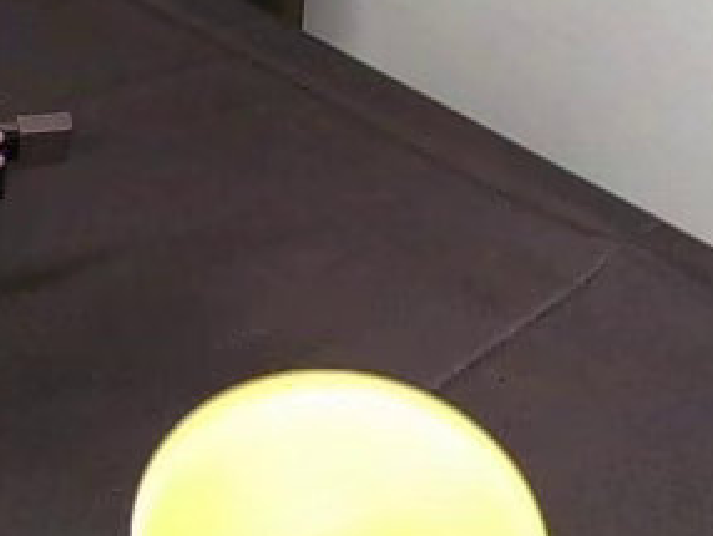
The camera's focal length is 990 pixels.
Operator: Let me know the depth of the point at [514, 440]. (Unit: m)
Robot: About 0.374 metres
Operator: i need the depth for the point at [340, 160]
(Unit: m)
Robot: About 0.514 metres
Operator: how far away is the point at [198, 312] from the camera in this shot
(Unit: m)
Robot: About 0.408 metres
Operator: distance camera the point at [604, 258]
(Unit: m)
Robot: About 0.472 metres
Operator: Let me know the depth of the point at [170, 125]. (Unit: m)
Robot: About 0.523 metres
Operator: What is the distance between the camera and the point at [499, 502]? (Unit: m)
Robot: About 0.159 metres
